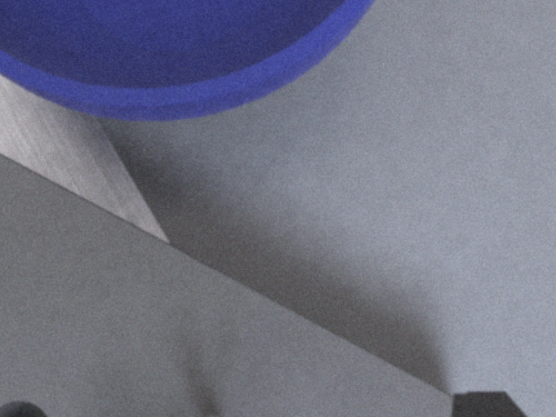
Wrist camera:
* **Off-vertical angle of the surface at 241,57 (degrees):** 51
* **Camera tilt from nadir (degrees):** 11
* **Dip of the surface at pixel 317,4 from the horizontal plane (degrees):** 45
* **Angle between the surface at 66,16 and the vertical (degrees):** 57
